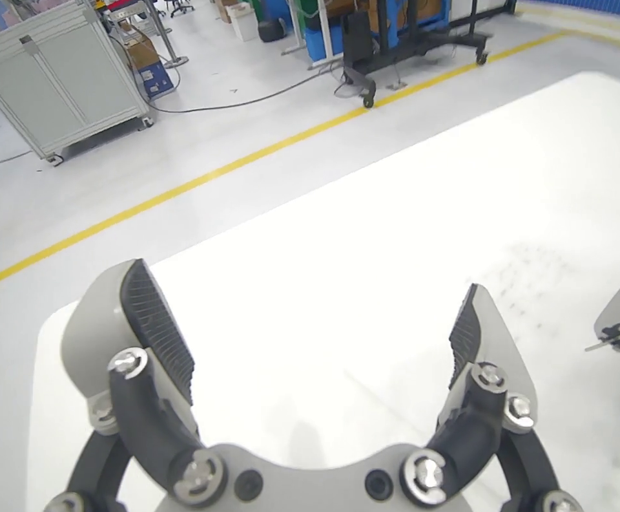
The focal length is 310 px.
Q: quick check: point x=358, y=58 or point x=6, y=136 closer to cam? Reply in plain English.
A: Out of point x=358, y=58 and point x=6, y=136, closest to the camera is point x=358, y=58.
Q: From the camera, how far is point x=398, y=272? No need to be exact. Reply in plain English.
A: Point x=398, y=272 sits 34 cm from the camera.
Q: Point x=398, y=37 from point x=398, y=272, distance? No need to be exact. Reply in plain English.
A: Measured in 3D, the distance from point x=398, y=37 to point x=398, y=272 is 272 cm.
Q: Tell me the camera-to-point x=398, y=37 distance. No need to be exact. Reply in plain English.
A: The distance between the lens and point x=398, y=37 is 238 cm.
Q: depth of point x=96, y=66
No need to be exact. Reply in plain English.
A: Point x=96, y=66 has a depth from the camera of 227 cm.
